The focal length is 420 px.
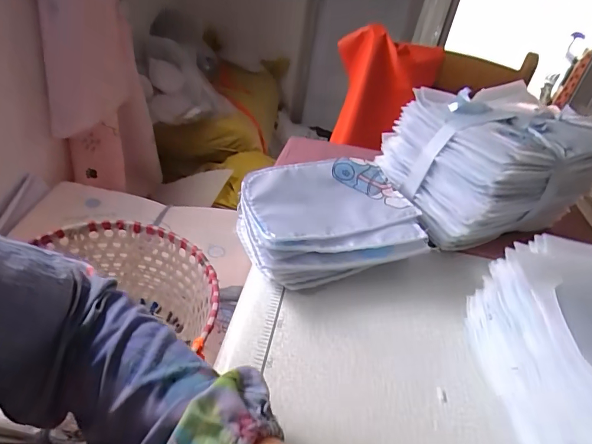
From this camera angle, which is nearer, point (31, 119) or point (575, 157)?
point (575, 157)

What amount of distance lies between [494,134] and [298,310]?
324 mm

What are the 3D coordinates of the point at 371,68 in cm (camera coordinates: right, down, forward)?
(17.2, -35.2, 96.9)

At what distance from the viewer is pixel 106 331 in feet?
0.984

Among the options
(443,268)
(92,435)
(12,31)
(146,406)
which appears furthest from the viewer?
(12,31)

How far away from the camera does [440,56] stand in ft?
3.440

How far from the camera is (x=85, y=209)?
124.1 cm

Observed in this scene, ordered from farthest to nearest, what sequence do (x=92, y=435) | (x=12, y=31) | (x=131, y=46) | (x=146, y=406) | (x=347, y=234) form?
(x=131, y=46) > (x=12, y=31) > (x=347, y=234) > (x=92, y=435) > (x=146, y=406)

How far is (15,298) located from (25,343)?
3.1 cm

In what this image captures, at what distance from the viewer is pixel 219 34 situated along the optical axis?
2.135 m

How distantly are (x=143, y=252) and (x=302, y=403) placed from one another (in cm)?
64.4

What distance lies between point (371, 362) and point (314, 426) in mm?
94

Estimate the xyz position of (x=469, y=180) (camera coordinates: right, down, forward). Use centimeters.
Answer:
(21.3, -5.0, 52.7)

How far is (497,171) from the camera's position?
1.664ft

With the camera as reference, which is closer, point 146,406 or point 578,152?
point 146,406

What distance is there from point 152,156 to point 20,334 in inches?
56.95

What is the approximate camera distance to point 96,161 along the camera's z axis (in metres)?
1.404

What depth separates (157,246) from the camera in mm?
902

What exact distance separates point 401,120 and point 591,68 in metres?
2.119

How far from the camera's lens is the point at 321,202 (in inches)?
20.47

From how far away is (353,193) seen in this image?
22.10 inches

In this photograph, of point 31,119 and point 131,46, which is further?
point 131,46

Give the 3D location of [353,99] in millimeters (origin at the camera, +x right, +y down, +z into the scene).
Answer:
(150, -323, 1114)
